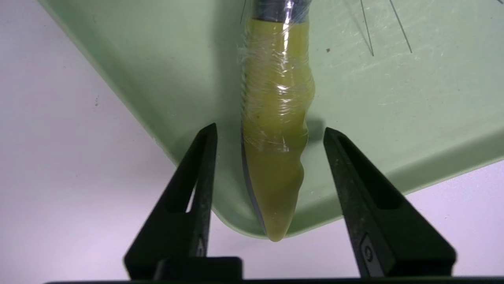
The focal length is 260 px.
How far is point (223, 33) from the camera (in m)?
0.109
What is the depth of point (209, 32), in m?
0.109
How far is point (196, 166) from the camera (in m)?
0.105
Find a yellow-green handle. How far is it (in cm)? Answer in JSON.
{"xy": [276, 137], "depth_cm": 10.0}
